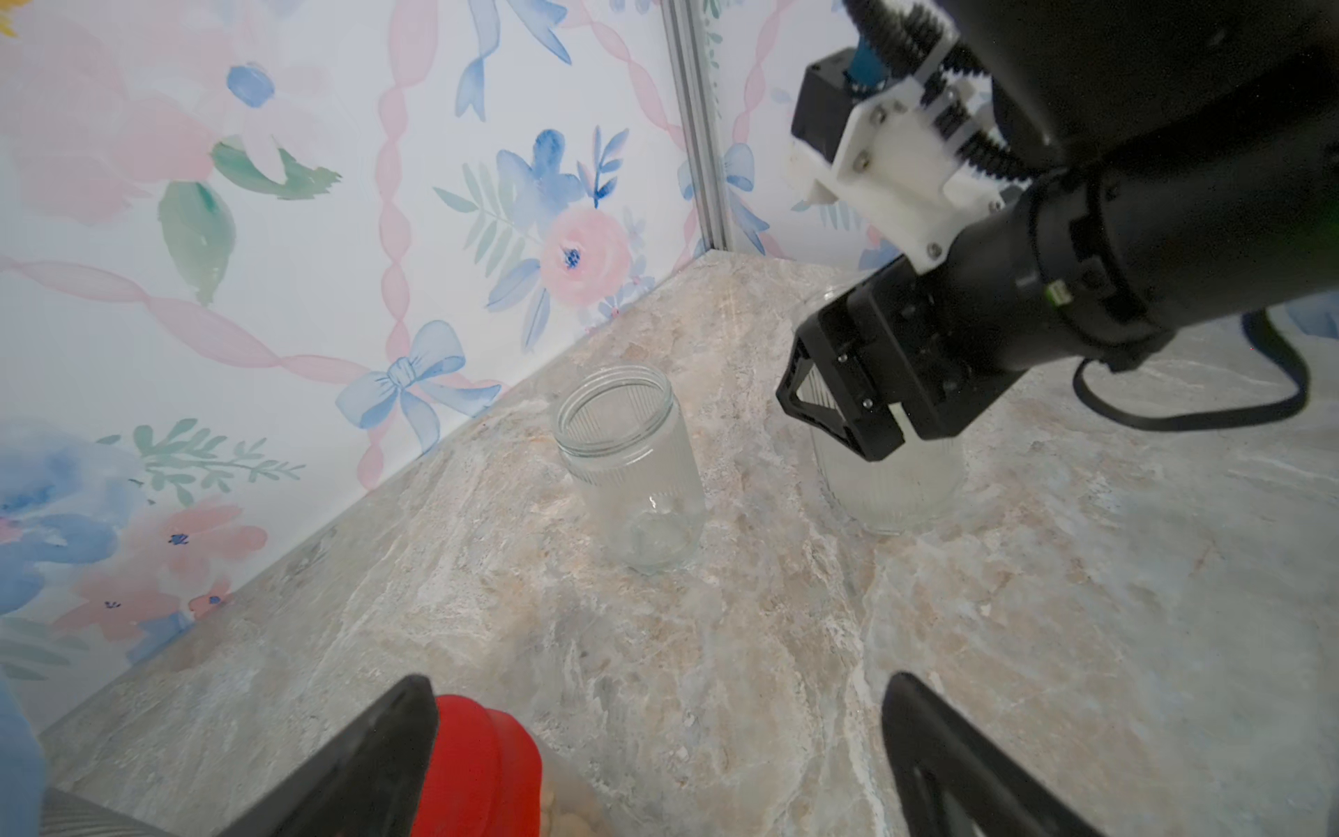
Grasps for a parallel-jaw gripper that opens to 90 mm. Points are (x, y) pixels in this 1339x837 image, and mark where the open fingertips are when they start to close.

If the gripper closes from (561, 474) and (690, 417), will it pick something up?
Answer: Yes

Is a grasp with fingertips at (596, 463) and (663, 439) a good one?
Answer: No

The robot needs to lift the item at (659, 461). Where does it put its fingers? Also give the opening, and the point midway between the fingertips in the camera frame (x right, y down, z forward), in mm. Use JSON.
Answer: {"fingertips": [[564, 479], [692, 422]], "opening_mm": 90, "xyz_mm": [-20, 15, 305]}

